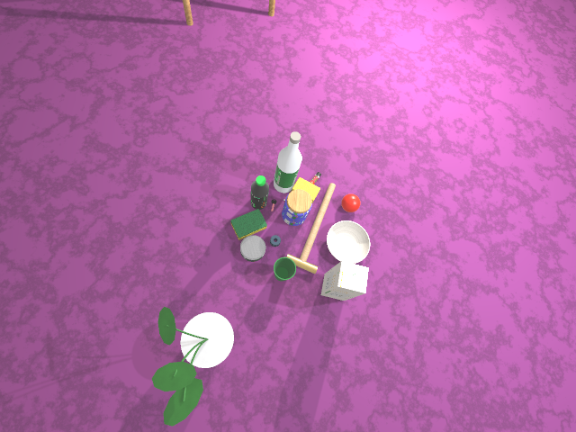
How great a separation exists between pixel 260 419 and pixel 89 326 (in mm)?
568

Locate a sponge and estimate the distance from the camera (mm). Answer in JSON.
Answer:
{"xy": [248, 224], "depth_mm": 1053}

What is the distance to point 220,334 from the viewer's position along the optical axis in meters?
0.836

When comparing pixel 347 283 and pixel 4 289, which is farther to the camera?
pixel 4 289

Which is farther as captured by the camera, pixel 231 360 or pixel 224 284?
pixel 224 284

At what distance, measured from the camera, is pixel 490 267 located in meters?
1.147

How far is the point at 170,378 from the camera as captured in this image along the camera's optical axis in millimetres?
542

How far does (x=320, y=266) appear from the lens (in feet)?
3.497

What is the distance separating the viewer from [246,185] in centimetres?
113.8

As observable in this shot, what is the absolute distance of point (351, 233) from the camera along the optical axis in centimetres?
111.6

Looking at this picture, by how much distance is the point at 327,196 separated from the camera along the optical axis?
44.75 inches

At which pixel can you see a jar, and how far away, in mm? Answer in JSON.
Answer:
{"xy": [296, 207], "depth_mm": 990}

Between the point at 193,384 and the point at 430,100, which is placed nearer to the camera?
the point at 193,384

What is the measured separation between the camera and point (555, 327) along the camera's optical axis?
109.7 centimetres

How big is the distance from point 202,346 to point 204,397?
0.609 ft

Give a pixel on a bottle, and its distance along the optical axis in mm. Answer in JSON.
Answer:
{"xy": [259, 193], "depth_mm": 990}

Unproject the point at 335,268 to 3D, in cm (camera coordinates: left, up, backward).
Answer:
(-14.1, -15.7, -92.4)

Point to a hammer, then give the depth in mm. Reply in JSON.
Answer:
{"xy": [313, 234], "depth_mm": 1077}

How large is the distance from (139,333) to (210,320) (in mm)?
253

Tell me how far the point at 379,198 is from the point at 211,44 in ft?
3.222

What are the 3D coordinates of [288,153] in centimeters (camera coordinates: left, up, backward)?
(-0.1, 18.9, -94.0)
